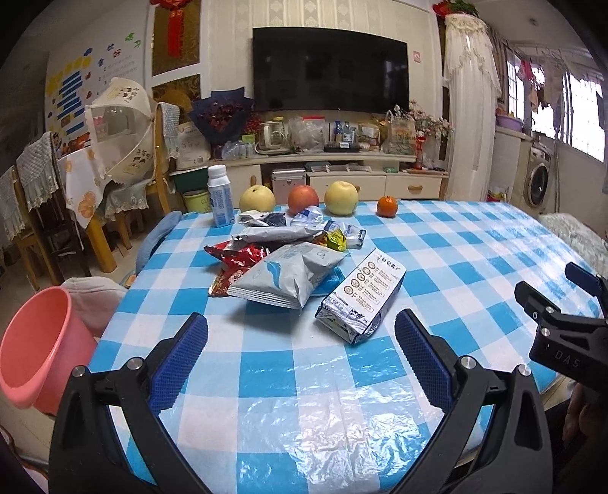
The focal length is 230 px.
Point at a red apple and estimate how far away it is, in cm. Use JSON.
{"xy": [303, 200], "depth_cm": 50.8}
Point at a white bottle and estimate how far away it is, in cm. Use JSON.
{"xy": [220, 196], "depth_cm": 47.3}
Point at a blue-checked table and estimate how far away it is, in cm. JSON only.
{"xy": [342, 380], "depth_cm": 19.8}
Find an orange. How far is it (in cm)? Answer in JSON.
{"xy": [387, 206], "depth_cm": 51.3}
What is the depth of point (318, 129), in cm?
133.7
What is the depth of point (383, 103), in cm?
148.8
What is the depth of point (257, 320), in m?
0.27
